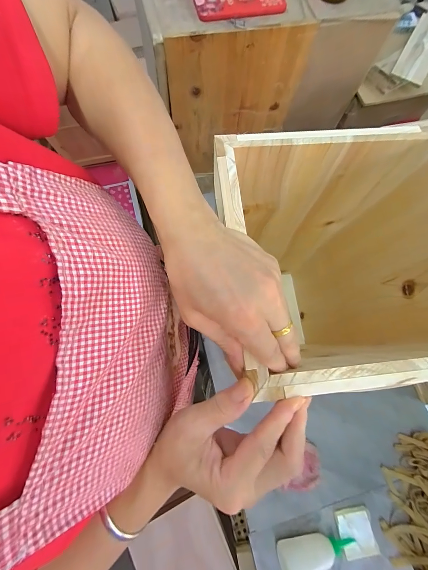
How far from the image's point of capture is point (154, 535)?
25.92 inches

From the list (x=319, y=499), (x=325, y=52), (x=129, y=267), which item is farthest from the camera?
(x=319, y=499)

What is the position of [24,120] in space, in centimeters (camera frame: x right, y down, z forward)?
(-12.5, -10.9, 17.0)

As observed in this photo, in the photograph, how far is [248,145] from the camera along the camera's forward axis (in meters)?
0.273

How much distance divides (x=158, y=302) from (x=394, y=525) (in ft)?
2.350

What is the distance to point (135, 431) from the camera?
0.210m

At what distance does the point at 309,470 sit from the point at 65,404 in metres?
0.598

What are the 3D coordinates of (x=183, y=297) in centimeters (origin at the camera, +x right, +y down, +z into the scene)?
(-2.2, 0.9, 19.9)

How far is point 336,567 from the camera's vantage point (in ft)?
1.816

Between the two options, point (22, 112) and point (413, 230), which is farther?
point (413, 230)

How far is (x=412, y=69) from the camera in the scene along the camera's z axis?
609 millimetres

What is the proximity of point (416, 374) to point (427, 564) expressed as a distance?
1.907 feet

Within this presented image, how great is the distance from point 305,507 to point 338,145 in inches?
27.21

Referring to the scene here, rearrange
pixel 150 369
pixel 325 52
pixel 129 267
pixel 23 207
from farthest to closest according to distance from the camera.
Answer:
pixel 325 52 → pixel 150 369 → pixel 129 267 → pixel 23 207

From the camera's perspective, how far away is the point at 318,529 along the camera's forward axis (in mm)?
567

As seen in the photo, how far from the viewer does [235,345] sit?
21.8cm

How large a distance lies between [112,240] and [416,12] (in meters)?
1.069

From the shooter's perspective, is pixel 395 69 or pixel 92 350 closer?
pixel 92 350

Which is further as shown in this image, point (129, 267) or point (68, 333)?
point (129, 267)

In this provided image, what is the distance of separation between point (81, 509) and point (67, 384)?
0.091 meters

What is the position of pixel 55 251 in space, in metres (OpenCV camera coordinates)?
(-0.092, -0.020, 0.154)

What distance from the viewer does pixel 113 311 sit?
0.625ft

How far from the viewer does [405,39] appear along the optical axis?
66.2 cm
